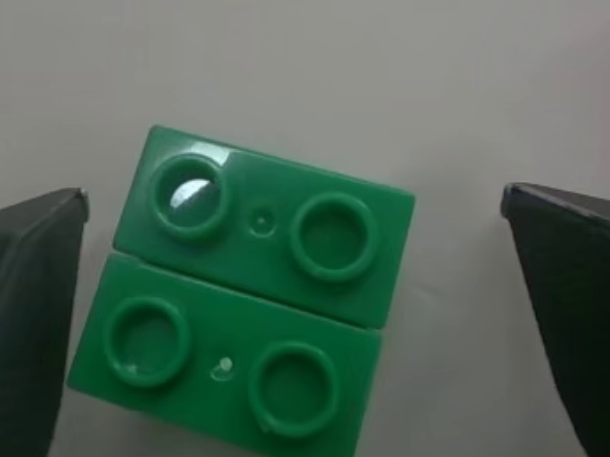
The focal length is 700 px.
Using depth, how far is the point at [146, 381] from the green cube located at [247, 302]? Approx. 0.6 in
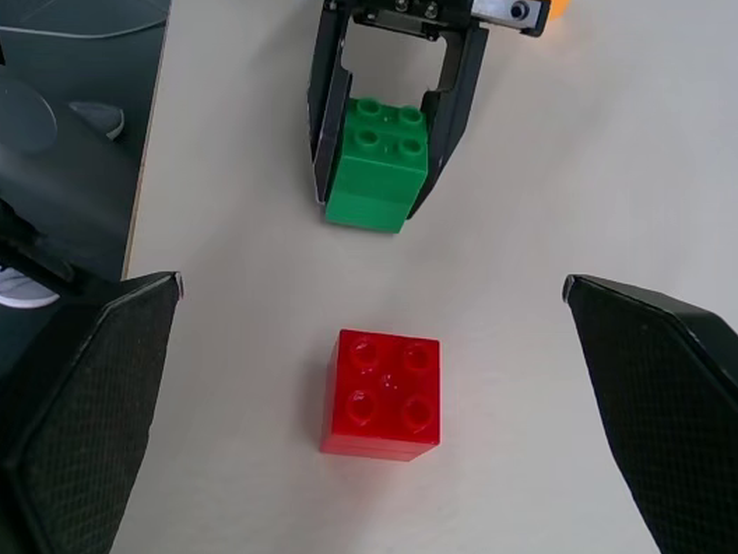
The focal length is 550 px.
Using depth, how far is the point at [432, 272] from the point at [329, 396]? Approx. 2.8 in
